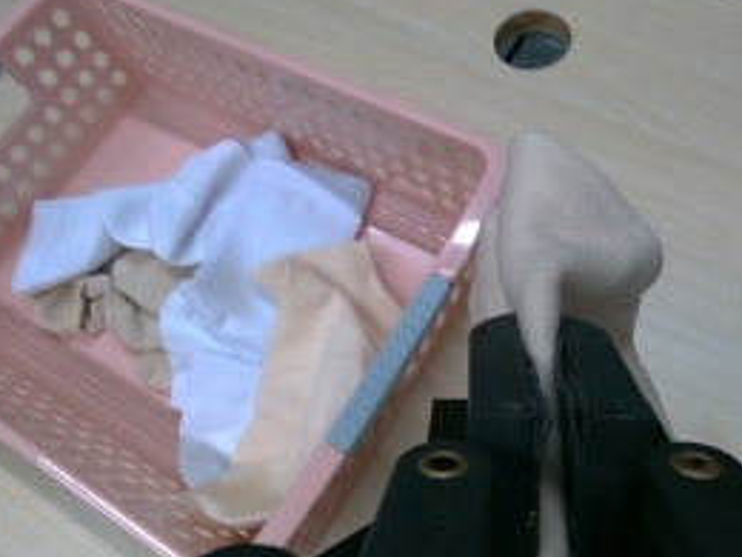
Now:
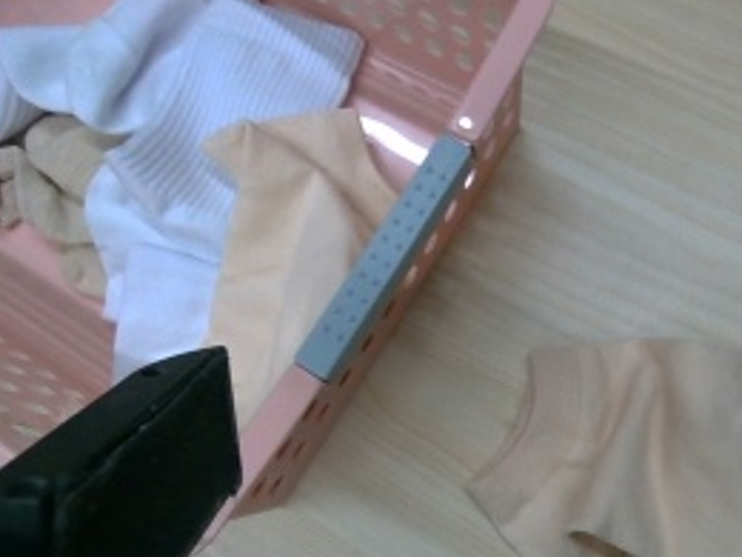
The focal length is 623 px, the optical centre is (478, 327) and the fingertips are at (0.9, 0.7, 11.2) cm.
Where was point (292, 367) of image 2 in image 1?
[323, 445]
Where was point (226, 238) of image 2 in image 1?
[268, 343]
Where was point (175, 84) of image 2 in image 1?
[229, 226]
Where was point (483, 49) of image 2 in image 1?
[463, 199]
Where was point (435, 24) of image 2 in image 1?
[426, 178]
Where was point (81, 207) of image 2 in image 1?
[155, 321]
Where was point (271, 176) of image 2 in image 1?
[303, 296]
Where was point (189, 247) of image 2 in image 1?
[239, 350]
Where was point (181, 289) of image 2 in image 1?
[232, 384]
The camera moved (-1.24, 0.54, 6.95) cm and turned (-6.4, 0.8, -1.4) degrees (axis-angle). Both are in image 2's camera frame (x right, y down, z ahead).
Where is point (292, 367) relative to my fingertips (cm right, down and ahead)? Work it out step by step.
Match in image 1: (323, 445)
Lens distortion: small
Without the rotation = (323, 445) rotated by (6.4, -0.8, 1.4) degrees = (314, 371)
Parallax in x = 314 - 292 = 22 px
Pixels from centre = 314 - 478 = -164 px
Depth = (focal length * move right - pixels from centre * move ahead) / parallax = (623 * (-1.24) - (-164) * 6.95) / 22 = (-772.52 - (-1139.8)) / 22 = 367.28 / 22 = 16.7 cm
Right of the camera = (x - centre x) * depth / focal length = (292 - 478) * 16.7 / 623 = -5.0 cm
Down from the camera = (y - centre y) * depth / focal length = (367 - 327) * 16.7 / 623 = 1.1 cm
Offset = (right, down, depth) - fingertips = (-5.0, 1.1, 16.7) - (0.9, 0.7, 11.2) = (-5.9, 0.4, 5.5) cm
Is that point where the fingertips would close? no
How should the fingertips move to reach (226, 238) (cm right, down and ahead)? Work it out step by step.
Match in image 1: (268, 343)
Lens distortion: small
Without the rotation = (268, 343) rotated by (6.4, -0.8, 1.4) degrees = (258, 268)
Parallax in x = 258 - 226 = 32 px
Pixels from centre = 258 - 478 = -220 px
Depth = (focal length * move right - pixels from centre * move ahead) / parallax = (623 * (-1.24) - (-220) * 6.95) / 32 = (-772.52 - (-1529)) / 32 = 756.48 / 32 = 23.6 cm
Right of the camera = (x - centre x) * depth / focal length = (226 - 478) * 23.6 / 623 = -9.5 cm
Down from the camera = (y - centre y) * depth / focal length = (238 - 327) * 23.6 / 623 = -3.4 cm
Offset = (right, down, depth) - fingertips = (-9.5, -3.4, 23.6) - (0.9, 0.7, 11.2) = (-10.4, -4.1, 12.4) cm
Is that point where the fingertips would close? no
